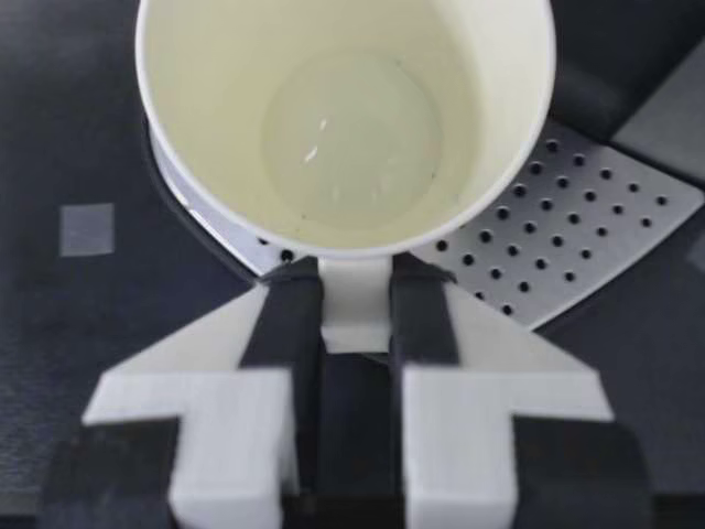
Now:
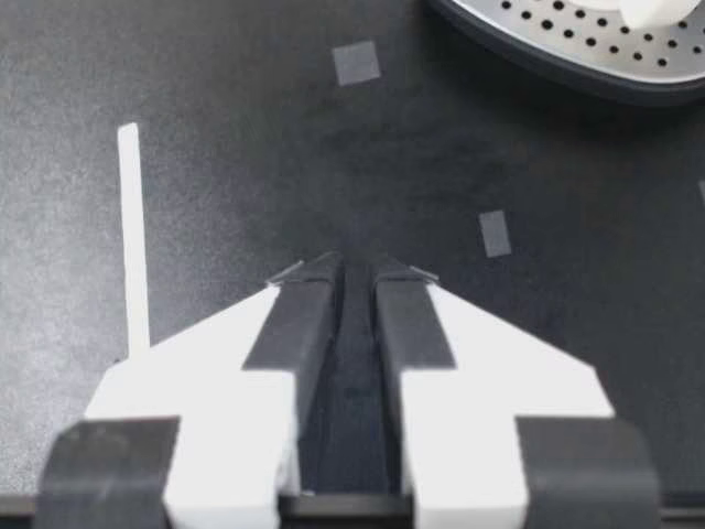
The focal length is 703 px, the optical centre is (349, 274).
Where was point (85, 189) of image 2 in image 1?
out of view
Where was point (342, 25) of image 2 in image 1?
[77, 176]
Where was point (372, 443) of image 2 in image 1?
out of view
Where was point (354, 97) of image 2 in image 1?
[75, 275]
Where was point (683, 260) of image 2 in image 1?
out of view
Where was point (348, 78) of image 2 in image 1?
[73, 249]
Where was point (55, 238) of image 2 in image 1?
out of view
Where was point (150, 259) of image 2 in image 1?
out of view
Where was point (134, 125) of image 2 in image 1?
out of view
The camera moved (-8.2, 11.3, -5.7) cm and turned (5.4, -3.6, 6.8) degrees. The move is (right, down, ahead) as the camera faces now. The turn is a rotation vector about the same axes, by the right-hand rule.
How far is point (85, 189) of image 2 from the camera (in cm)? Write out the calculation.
In image 1: out of view, so can't triangulate
Estimated depth ~ 31.4 cm
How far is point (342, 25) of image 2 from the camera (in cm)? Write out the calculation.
In image 1: (77, 176)
Lens distortion: small
Corrected for the turn = (77, 176) rotated by (-5.4, 3.6, -6.8) degrees = (123, 273)
Parallax in y = 273 - 25 = 248 px
Pixels from centre = 273 - 274 = -1 px
Depth = (focal length * move down - pixels from centre * move ahead) / parallax = (703 * 11.3 - (-1) * (-5.7)) / 248 = (7943.9 - 5.7) / 248 = 7938.2 / 248 = 32.0 cm
